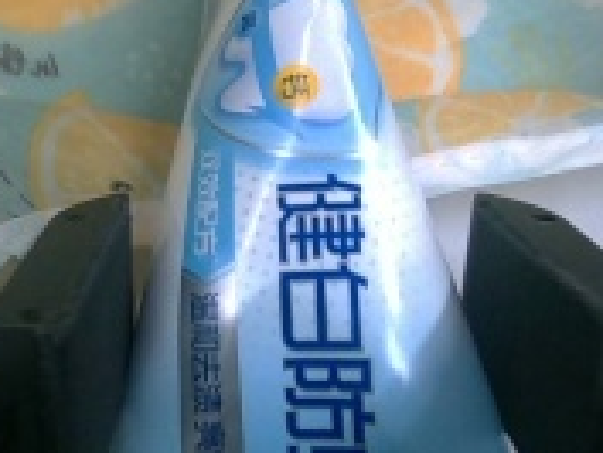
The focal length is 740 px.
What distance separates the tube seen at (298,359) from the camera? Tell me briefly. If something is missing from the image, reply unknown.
8 cm, roughly.

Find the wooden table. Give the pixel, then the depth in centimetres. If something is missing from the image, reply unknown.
unknown

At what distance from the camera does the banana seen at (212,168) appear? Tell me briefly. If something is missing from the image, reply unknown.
unknown

